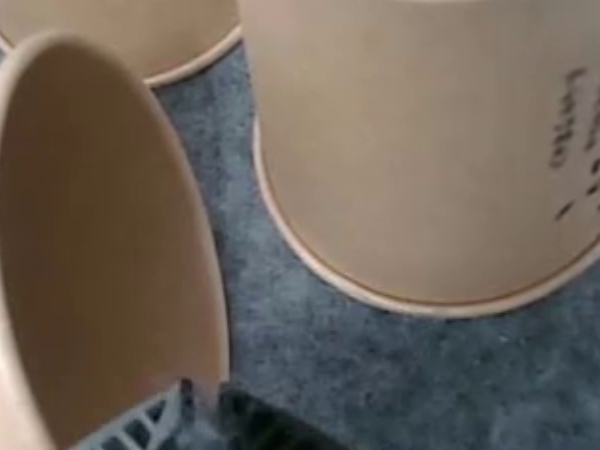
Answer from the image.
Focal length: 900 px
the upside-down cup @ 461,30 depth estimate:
84 mm
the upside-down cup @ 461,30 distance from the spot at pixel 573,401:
79 mm
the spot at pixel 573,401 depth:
143 mm
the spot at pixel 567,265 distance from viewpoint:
145 mm
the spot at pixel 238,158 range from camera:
159 mm
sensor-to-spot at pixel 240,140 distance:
160 mm
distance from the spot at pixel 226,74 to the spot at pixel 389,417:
67 mm
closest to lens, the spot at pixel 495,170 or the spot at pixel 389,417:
The spot at pixel 495,170
